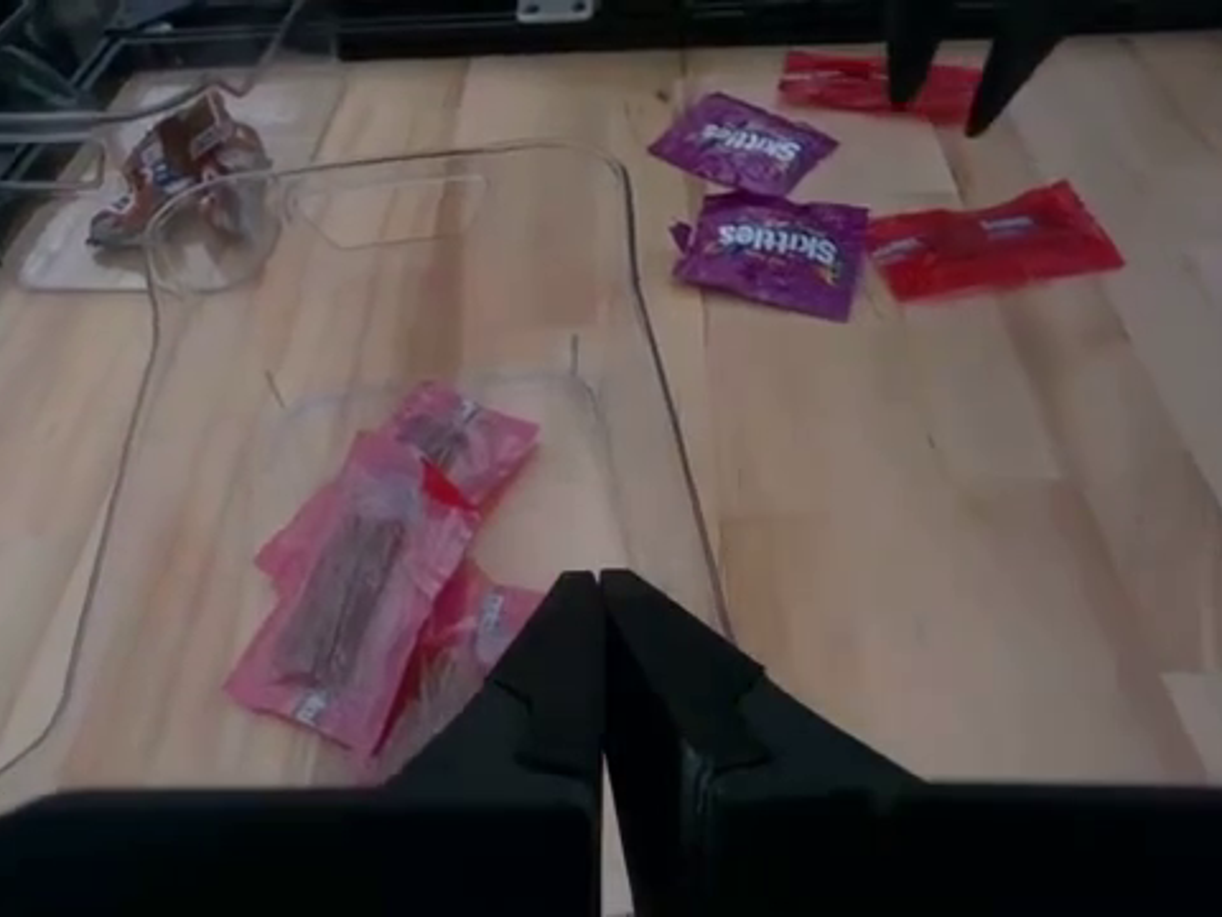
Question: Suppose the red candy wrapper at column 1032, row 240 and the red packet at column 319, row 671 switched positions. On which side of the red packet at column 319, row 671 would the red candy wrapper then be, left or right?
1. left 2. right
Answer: 1. left

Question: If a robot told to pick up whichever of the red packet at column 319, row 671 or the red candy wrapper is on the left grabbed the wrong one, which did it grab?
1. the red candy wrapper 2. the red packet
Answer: 1. the red candy wrapper

